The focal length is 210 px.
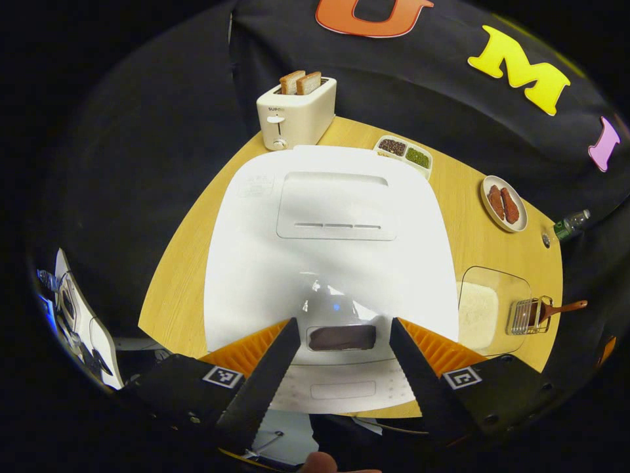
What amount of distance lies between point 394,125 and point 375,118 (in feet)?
0.222

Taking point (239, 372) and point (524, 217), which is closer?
point (239, 372)

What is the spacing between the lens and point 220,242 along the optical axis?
181mm

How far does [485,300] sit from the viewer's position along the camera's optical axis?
0.934 feet

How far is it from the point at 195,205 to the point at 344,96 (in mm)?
528

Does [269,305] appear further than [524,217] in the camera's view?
No

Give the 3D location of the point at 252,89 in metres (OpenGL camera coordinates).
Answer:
(-0.248, 0.571, -0.533)

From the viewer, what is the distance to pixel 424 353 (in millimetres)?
91

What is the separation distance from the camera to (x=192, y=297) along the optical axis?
0.312 metres

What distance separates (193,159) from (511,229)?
3.324 ft

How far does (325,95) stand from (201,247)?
16.64 inches

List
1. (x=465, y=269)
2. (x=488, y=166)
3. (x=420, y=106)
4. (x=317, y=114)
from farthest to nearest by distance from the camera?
(x=488, y=166)
(x=420, y=106)
(x=317, y=114)
(x=465, y=269)

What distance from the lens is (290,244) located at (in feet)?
0.594

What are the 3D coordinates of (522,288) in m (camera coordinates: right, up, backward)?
(0.465, -0.140, -0.285)

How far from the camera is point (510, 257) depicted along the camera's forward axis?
0.336 metres

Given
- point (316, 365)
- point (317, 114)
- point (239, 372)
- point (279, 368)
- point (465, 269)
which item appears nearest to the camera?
point (239, 372)

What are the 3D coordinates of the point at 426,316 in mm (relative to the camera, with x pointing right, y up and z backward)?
(94, -80, -150)

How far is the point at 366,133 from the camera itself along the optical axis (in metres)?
0.497

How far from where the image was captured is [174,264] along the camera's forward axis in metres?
0.334

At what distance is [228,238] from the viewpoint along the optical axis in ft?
0.600

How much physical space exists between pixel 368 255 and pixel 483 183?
0.488 metres

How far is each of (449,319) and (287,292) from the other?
0.147 m

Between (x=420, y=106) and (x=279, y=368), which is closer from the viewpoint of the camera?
(x=279, y=368)
